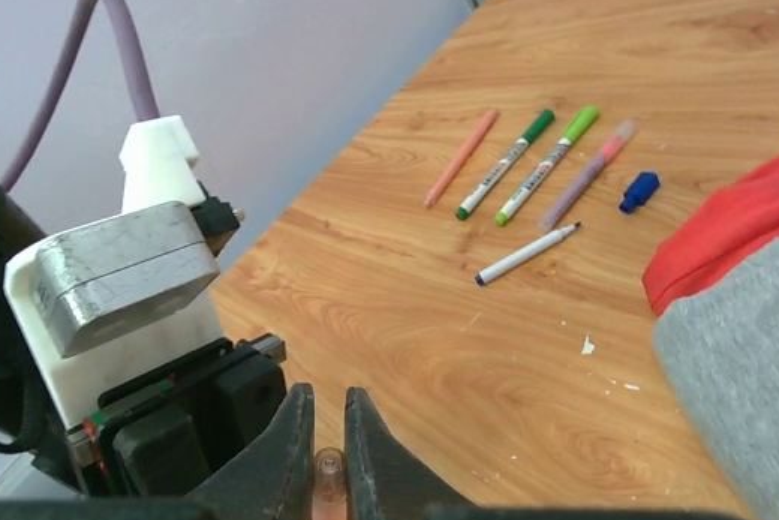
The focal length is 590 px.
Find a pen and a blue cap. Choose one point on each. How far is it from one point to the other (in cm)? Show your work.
Pen: pixel (587, 116), depth ≈ 50.8 cm
Blue cap: pixel (644, 185), depth ≈ 41.5 cm
Offset in the image plane ≈ 8.3 cm
Depth offset = 50.8 − 41.5 = 9.3 cm
Total distance = √(offset in the image plane² + depth offset²) = √(8.3² + 9.3²) = 12.5 cm
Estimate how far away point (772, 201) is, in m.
0.322
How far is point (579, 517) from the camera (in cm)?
3.4
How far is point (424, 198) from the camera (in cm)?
58.9
